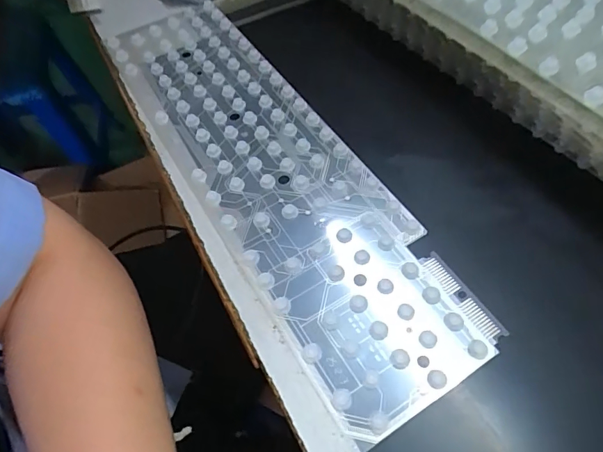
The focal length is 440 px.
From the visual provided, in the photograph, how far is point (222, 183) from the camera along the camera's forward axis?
0.313 metres

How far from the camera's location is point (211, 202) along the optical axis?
0.301m

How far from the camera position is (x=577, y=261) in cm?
28.7

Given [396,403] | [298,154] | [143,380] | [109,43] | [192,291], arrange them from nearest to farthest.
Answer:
[396,403] → [143,380] → [298,154] → [109,43] → [192,291]

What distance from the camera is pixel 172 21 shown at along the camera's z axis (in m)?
0.422

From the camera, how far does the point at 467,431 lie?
0.328 m

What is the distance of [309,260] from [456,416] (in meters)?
0.173

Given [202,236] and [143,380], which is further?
[202,236]

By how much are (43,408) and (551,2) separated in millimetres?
390

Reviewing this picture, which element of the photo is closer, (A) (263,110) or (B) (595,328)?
(B) (595,328)

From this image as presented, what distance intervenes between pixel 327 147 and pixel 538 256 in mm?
164

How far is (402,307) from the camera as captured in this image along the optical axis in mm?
251

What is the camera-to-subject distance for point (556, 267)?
290mm

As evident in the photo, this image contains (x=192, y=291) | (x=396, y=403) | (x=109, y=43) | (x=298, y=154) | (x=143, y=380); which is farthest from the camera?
(x=192, y=291)

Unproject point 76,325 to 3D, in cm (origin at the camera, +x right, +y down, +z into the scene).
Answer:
(-12.8, 5.7, 25.7)

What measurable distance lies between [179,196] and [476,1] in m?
0.248

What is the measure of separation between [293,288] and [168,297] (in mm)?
280

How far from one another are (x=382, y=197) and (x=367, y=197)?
10mm

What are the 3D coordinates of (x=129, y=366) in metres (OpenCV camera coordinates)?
(-0.097, 0.080, 0.256)

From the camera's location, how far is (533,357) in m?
0.308

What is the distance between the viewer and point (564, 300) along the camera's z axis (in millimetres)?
290

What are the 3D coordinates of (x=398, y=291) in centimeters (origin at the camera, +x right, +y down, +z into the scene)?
(5.7, 3.8, 26.0)

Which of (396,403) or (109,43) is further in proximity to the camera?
(109,43)
